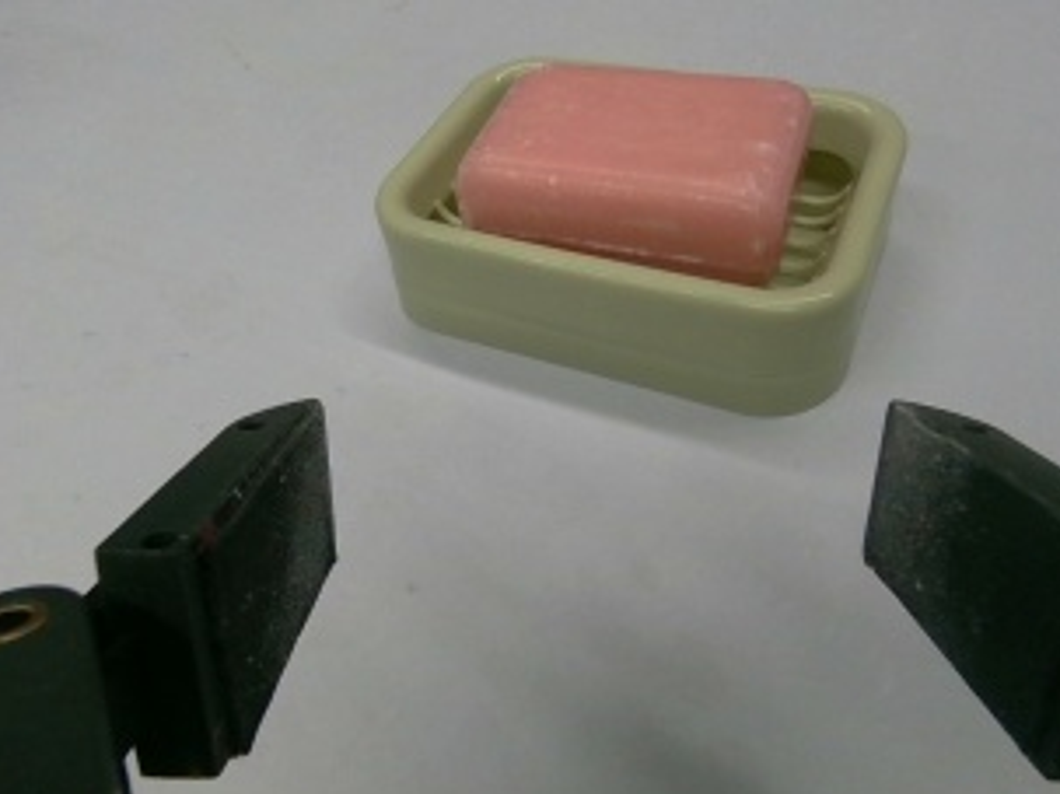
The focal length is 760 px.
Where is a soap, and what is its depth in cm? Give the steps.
Position in the image: (638, 145)
Endpoints: (484, 126), (793, 189)
Size in the image = √((793 - 484)² + (189 - 126)²) = 315 px
Real size ≈ 7.4 cm
Depth = focal length · real size / size in the image = 760 · 7.4 / 315 = 17.9 cm
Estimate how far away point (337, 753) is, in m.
0.146
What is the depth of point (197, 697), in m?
0.067
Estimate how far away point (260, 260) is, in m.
0.240
